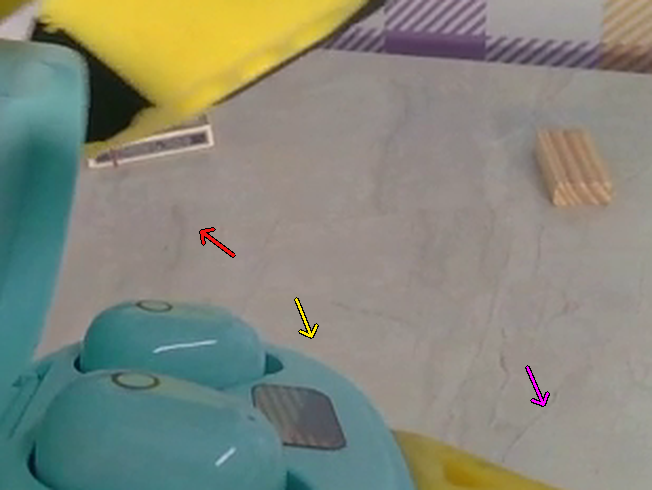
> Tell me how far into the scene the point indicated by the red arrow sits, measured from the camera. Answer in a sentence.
It's about 49.3 centimeters away.
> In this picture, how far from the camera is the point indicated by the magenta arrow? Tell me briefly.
Depth: 37.7 centimeters.
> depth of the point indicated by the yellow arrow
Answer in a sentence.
The camera is 41.7 centimeters from the point indicated by the yellow arrow.
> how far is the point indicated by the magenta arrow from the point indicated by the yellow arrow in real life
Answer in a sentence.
I'd say 10.9 centimeters.
